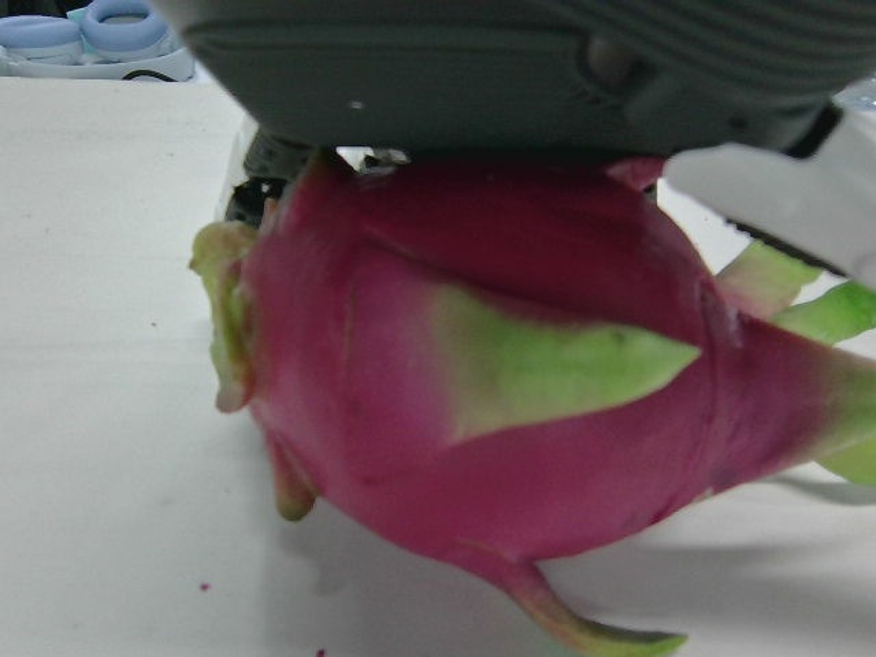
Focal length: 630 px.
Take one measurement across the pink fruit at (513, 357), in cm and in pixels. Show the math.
Physical span ~ 12.0 cm
Edges: (226, 224), (764, 474)
Span in pixels = sqrt((764 - 226)**2 + (474 - 224)**2) = 593 px
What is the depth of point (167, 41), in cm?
69.4
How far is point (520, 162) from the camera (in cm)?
10.0
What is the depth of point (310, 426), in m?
0.11
